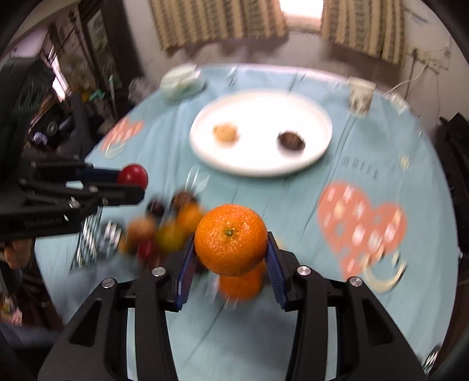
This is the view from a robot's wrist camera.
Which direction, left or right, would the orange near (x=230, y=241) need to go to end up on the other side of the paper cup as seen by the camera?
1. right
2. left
1
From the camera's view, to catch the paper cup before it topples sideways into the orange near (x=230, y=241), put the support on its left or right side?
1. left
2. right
1
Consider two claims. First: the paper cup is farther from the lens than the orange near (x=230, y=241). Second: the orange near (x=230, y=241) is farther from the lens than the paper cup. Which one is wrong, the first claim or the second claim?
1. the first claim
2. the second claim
2
